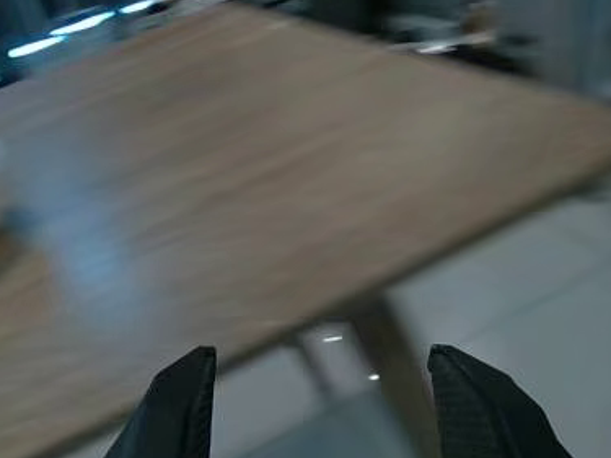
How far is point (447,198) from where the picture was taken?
13.2 inches, roughly.

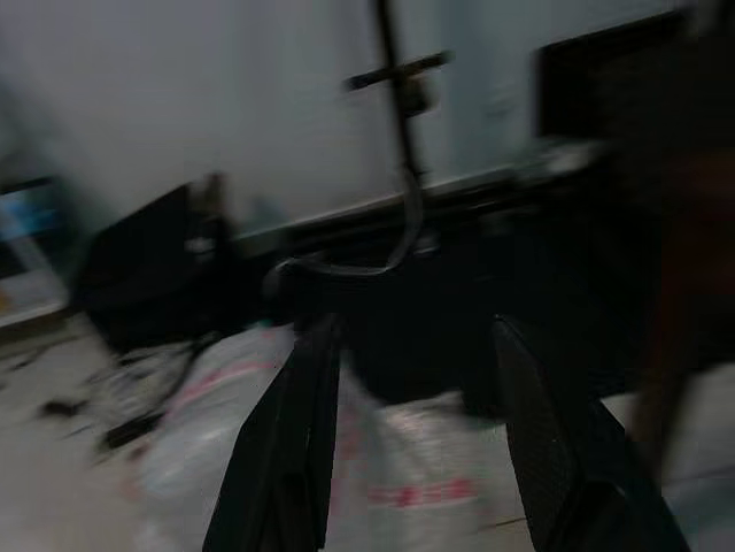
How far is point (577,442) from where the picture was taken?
2.8 inches, roughly.

